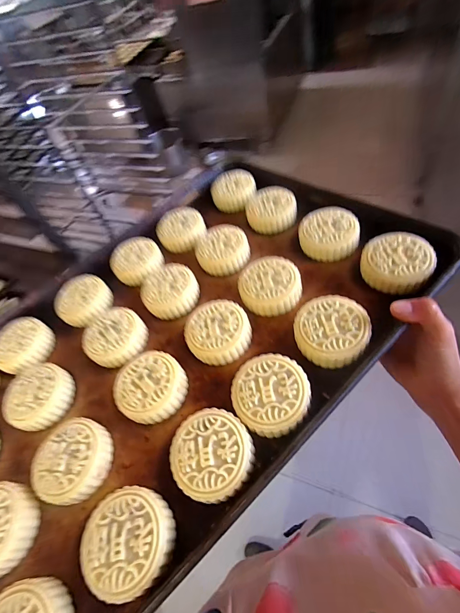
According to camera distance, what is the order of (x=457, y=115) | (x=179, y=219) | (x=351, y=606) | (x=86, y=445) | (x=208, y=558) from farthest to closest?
(x=457, y=115)
(x=208, y=558)
(x=179, y=219)
(x=86, y=445)
(x=351, y=606)

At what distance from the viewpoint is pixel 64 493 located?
274 millimetres

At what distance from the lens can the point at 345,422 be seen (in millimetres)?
1283

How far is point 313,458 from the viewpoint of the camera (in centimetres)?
128.8

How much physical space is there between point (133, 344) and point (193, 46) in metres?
2.73

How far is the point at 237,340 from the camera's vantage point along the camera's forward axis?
0.33 m

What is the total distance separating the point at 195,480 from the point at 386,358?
241mm

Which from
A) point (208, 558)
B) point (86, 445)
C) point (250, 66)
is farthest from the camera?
point (250, 66)

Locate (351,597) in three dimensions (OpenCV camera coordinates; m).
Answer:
(0.092, 0.221, 0.236)

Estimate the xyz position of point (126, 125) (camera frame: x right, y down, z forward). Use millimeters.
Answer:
(-809, -1414, 2424)

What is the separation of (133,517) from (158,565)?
38mm

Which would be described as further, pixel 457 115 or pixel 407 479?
pixel 457 115

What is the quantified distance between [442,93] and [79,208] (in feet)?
7.68

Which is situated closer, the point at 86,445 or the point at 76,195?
the point at 86,445

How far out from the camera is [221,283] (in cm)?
41.8

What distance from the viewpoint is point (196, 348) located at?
0.33 m

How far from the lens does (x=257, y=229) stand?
0.45 meters

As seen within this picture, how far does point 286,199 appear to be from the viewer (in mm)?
443

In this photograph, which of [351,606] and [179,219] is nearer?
[351,606]

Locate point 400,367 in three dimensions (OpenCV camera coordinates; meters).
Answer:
(0.186, 0.067, 0.340)

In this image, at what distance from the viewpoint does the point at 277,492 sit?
4.117 ft

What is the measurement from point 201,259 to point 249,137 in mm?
2562

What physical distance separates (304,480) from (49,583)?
1220mm
